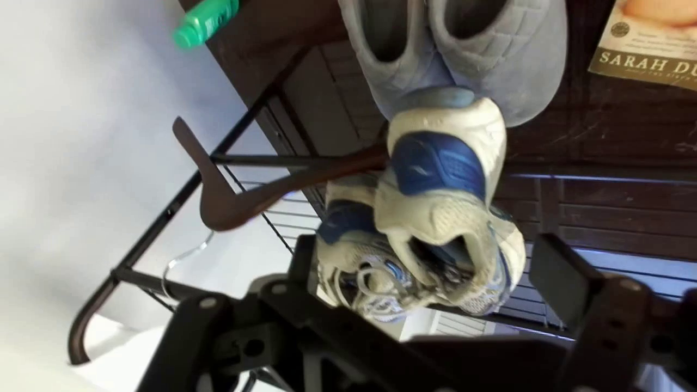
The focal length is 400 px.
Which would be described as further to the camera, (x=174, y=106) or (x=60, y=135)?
(x=174, y=106)

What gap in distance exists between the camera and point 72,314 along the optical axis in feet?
2.240

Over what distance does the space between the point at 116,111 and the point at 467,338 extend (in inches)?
30.86

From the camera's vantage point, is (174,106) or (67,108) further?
(174,106)

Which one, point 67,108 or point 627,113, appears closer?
point 627,113

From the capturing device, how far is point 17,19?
0.579m

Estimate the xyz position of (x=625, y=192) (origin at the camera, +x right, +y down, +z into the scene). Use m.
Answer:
(0.341, -0.008, 0.497)

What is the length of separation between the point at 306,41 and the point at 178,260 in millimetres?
545

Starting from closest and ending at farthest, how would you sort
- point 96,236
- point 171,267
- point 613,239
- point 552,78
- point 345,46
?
point 552,78
point 345,46
point 613,239
point 96,236
point 171,267

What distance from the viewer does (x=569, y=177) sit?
12.05 inches

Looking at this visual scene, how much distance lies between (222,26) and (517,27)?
38.3 cm

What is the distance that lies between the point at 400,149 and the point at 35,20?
25.40 inches

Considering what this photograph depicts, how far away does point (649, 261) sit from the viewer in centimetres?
56.2

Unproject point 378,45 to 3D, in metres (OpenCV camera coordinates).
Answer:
(0.027, -0.149, 0.389)

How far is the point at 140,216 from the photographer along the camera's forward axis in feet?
2.529

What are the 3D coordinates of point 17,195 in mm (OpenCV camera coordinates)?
(-500, -5, 600)

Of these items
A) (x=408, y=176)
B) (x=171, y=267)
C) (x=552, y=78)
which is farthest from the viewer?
(x=171, y=267)

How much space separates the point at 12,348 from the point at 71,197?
24.3 centimetres

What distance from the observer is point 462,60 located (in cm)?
33.7

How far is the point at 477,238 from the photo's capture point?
0.840 feet

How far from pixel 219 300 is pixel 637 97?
42.1 cm

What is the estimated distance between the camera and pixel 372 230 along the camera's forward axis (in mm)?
321

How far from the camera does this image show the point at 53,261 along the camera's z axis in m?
0.649
